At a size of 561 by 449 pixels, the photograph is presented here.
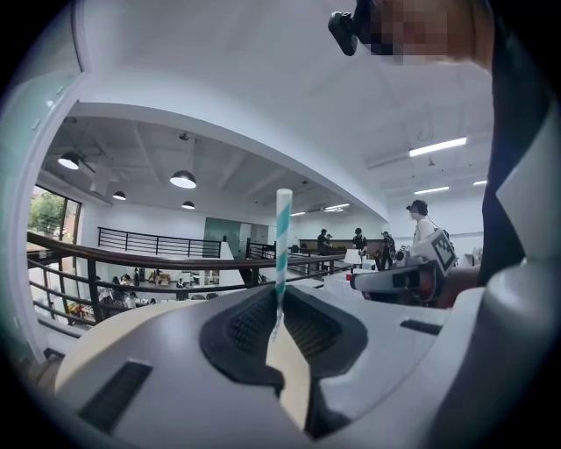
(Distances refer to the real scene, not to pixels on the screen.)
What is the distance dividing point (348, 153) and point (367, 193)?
3.947 feet

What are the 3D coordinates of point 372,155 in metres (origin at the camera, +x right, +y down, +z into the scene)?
(2.534, -1.881, 3.012)

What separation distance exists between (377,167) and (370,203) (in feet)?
3.996

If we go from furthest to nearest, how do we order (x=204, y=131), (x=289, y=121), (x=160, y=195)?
1. (x=160, y=195)
2. (x=289, y=121)
3. (x=204, y=131)

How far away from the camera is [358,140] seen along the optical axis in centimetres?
260.2

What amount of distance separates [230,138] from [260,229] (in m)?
6.013

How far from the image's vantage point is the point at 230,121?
1.029m

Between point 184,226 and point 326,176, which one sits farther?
point 184,226

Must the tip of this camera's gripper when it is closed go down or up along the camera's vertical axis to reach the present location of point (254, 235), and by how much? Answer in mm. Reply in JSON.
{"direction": "down", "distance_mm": 585}

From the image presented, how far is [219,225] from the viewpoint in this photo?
6.342 m

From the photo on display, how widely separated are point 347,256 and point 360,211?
5.337 m

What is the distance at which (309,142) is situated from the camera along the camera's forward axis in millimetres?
1798

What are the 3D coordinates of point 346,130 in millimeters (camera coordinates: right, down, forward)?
(1437, -2033, 2361)

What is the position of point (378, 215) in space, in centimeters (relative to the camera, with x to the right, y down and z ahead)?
(318.8, -26.1, 375.9)

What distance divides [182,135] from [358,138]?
363.5cm

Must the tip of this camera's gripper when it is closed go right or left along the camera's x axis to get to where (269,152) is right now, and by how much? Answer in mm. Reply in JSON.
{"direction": "left", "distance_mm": 131}

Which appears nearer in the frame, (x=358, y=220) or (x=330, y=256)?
(x=330, y=256)

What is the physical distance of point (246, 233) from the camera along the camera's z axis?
7129 millimetres

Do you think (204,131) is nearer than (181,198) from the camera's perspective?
Yes

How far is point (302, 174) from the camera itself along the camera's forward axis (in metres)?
1.792

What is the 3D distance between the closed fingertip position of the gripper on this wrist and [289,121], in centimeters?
213.4

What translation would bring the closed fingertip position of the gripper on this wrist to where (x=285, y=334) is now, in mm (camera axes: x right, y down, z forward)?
(13, 463, 397)

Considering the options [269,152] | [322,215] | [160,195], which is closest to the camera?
[269,152]

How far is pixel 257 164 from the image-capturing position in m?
3.979

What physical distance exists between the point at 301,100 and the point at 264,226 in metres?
5.928

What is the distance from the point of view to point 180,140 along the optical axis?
2625mm

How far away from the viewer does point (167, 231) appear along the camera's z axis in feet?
15.993
